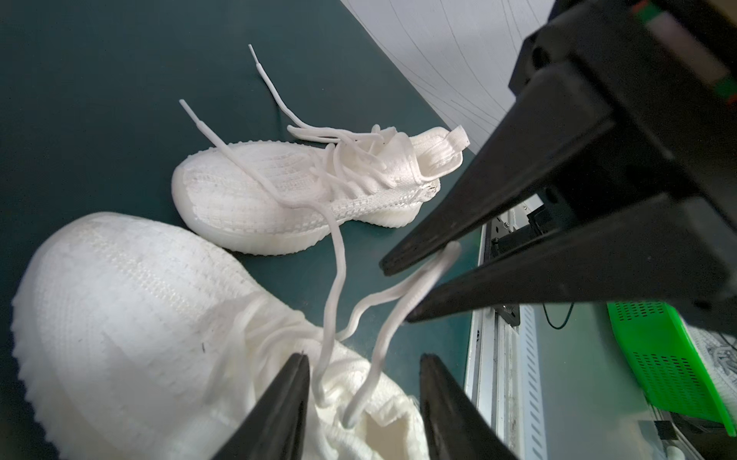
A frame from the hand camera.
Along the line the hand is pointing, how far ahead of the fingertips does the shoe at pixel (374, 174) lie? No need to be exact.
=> 5 in or so.
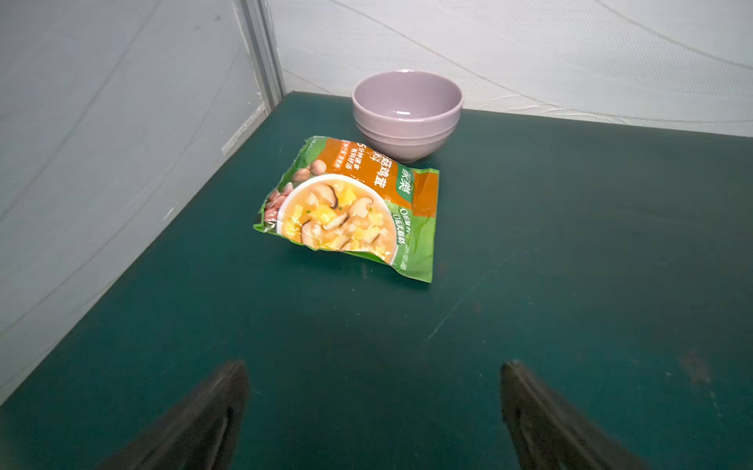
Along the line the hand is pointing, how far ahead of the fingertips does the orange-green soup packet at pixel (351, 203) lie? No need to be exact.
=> 6 in or so.
